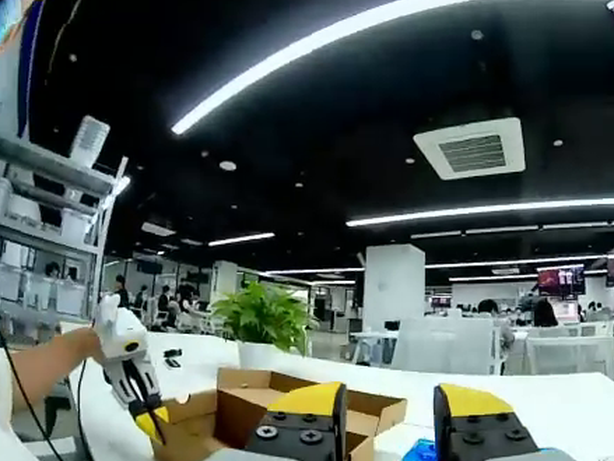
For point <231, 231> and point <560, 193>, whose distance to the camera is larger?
point <231, 231>
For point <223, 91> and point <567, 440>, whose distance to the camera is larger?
point <223, 91>
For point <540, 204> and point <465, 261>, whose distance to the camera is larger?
point <465, 261>
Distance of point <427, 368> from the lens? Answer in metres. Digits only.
1.11
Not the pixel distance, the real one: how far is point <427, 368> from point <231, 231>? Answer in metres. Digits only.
4.92
